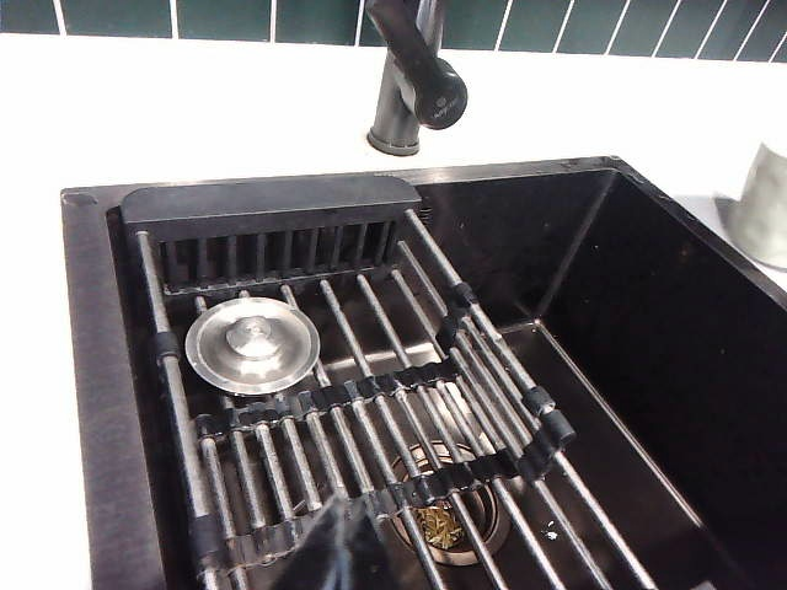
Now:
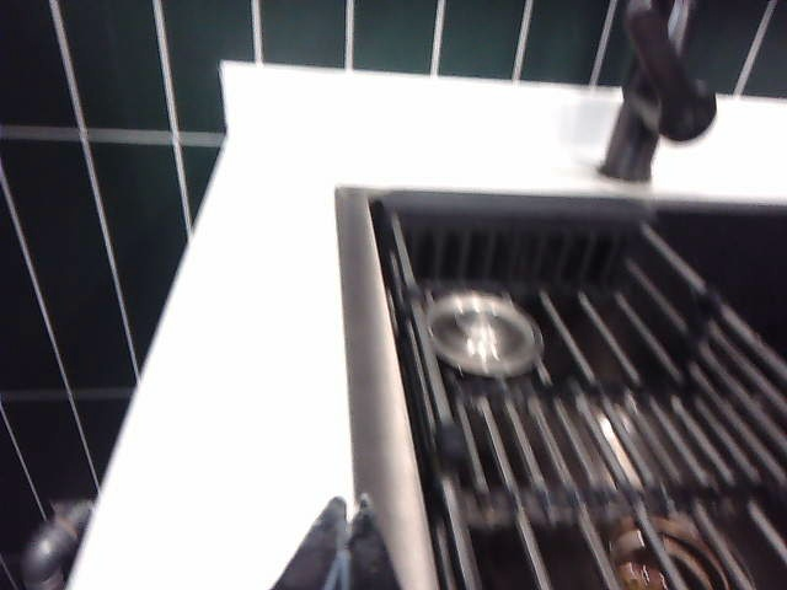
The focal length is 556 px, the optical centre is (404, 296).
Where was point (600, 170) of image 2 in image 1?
[370, 136]
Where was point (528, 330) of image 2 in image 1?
[305, 332]
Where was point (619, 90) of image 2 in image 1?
[384, 53]
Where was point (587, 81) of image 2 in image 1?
[352, 42]
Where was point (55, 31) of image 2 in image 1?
out of view
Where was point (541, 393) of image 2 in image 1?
[319, 402]
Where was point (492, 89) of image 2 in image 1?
[247, 49]
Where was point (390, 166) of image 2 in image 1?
[136, 151]
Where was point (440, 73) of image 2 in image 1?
[183, 32]
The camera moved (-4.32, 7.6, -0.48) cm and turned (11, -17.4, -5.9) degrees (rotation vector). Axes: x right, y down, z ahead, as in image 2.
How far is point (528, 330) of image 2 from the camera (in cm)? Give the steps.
Match in image 1: (305, 332)
Lens distortion: small
Without the rotation = (305, 332) rotated by (-11, 17.4, 5.9) degrees = (466, 440)
Parallax in y = 440 - 330 = 110 px
Pixels from centre = 440 - 296 = 144 px
Depth = (focal length * move down - pixels from centre * move ahead) / parallax = (556 * 7.6 - 144 * (-0.48)) / 110 = (4225.6 - (-69.12)) / 110 = 4294.72 / 110 = 39.0 cm
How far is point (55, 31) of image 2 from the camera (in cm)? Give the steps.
Match in image 1: out of view, so can't triangulate
Estimated depth: about 44.3 cm
